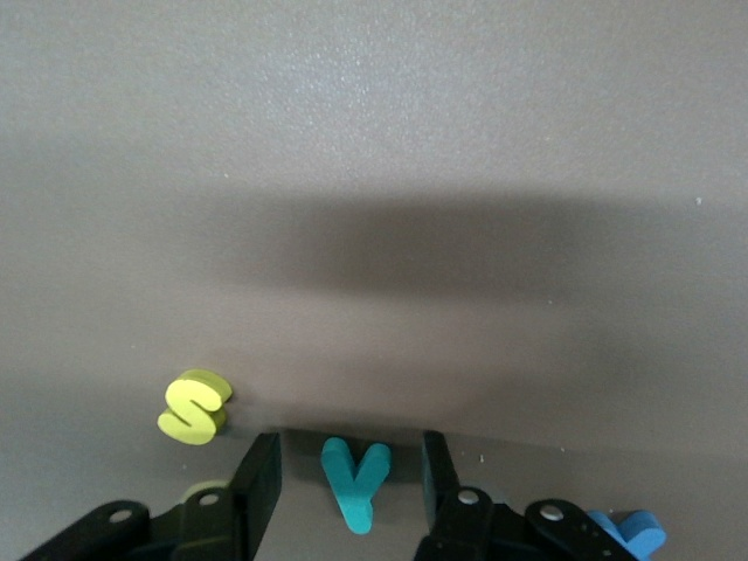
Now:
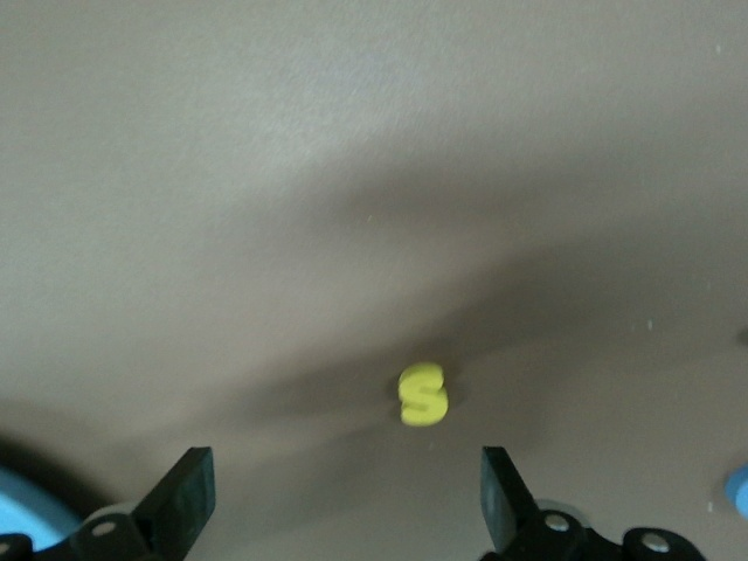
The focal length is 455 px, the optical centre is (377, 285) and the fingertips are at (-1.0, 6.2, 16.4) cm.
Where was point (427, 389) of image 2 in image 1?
[199, 404]
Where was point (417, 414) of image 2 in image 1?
[177, 425]
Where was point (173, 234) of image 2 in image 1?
out of view
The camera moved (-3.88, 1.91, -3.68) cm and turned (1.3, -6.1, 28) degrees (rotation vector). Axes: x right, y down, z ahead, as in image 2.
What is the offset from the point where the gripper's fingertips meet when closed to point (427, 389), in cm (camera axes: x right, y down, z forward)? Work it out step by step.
In image 1: (199, 404)
Lens distortion: small
Corrected for the turn = (199, 404) rotated by (-1.3, 6.1, -28) degrees = (326, 468)
Disparity in x = 326 − 427 = -101 px
Pixels from centre = 326 − 377 = -51 px
Depth = (focal length × move right − pixels from centre × move ahead) / disparity = (455 × (-3.88) − (-51) × (-3.68)) / (-101) = (-1765.4 − 187.68) / (-101) = -1953.08 / (-101) = 19.3 cm
Right of the camera = (x − centre x) × depth / focal length = (427 − 377) × 19.3 / 455 = 2.1 cm
Down from the camera = (y − centre y) × depth / focal length = (389 − 285) × 19.3 / 455 = 4.4 cm
Offset = (right, down, depth) − fingertips = (2.1, 4.4, 19.3) − (-1.0, 6.2, 16.4) = (3.1, -1.8, 2.9) cm
If I closed now, would that point be between the fingertips? no
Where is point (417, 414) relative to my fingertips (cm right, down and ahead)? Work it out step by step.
In image 1: (177, 425)
Lens distortion: small
Corrected for the turn = (177, 425) rotated by (-1.3, 6.1, -28) degrees = (317, 496)
Disparity in x = 317 − 417 = -100 px
Pixels from centre = 317 − 377 = -60 px
Depth = (focal length × move right − pixels from centre × move ahead) / disparity = (455 × (-3.88) − (-60) × (-3.68)) / (-100) = (-1765.4 − 220.8) / (-100) = -1986.2 / (-100) = 19.9 cm
Right of the camera = (x − centre x) × depth / focal length = (417 − 377) × 19.9 / 455 = 1.7 cm
Down from the camera = (y − centre y) × depth / focal length = (414 − 285) × 19.9 / 455 = 5.6 cm
Offset = (right, down, depth) − fingertips = (1.7, 5.6, 19.9) − (-1.0, 6.2, 16.4) = (2.7, -0.6, 3.5) cm
If I closed now, would that point be between the fingertips? no
